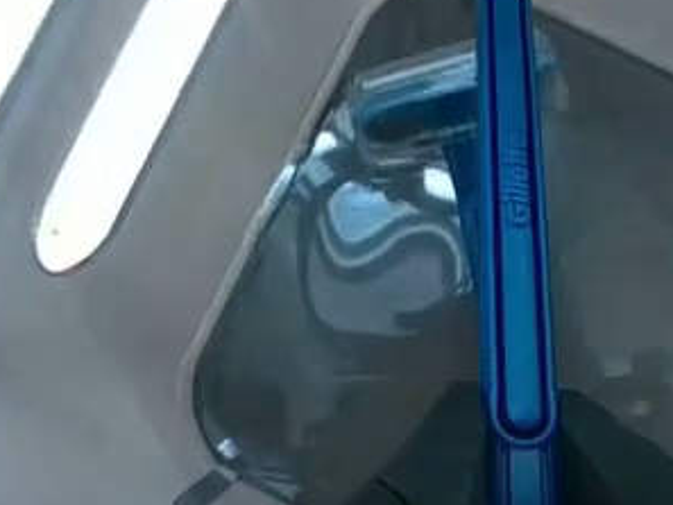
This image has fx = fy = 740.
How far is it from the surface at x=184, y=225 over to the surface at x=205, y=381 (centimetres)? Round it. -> Approximately 3 centimetres
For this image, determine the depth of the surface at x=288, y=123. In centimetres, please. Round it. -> Approximately 17 centimetres
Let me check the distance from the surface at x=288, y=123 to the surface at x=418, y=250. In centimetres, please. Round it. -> Approximately 4 centimetres
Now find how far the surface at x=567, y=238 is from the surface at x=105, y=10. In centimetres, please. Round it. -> Approximately 11 centimetres
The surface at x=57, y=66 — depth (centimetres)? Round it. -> Approximately 17 centimetres
